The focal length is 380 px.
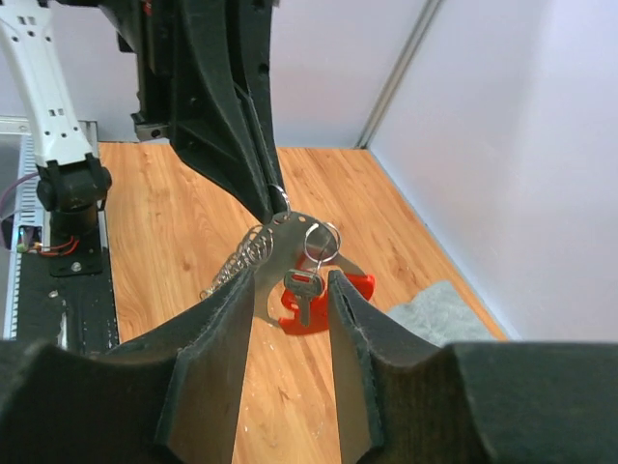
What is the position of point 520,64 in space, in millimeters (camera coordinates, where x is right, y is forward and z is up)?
(423, 731, 325)

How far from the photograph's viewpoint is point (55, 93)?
47.9 centimetres

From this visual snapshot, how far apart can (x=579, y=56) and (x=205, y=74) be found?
73.1 centimetres

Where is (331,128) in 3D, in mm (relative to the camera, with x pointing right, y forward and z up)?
(74, 1079, 291)

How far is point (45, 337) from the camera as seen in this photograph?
19.30 inches

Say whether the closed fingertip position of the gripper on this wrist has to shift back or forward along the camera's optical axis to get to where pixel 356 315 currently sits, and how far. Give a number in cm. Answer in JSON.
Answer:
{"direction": "back", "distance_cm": 5.3}

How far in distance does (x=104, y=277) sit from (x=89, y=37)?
0.46 metres

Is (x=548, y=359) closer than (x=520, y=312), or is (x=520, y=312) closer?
(x=548, y=359)

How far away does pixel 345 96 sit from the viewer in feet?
3.33

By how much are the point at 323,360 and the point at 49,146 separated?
1.630 feet

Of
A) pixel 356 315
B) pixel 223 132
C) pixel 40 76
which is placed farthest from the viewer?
pixel 40 76

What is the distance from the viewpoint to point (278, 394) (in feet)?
1.78

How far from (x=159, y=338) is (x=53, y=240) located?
622mm

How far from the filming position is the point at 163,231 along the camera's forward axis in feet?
2.22

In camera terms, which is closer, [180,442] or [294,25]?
[180,442]

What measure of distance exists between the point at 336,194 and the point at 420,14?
1.597ft

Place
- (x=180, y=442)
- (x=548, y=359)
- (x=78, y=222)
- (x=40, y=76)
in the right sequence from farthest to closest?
(x=78, y=222)
(x=40, y=76)
(x=180, y=442)
(x=548, y=359)

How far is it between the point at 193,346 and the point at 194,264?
60.1cm

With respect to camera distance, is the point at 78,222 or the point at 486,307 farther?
the point at 486,307

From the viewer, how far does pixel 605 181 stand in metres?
0.63

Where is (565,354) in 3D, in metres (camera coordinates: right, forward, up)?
(0.023, 0.033, -0.011)

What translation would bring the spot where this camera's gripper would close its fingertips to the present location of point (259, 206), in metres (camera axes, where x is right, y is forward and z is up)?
(-0.020, 0.064, 0.033)

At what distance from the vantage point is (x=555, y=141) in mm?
689

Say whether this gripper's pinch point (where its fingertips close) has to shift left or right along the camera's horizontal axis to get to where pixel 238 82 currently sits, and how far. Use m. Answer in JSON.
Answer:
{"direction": "left", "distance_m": 0.031}

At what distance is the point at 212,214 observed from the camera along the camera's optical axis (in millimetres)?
743

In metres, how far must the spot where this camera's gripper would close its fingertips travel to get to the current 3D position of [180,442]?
0.09

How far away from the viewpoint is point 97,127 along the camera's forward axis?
815 millimetres
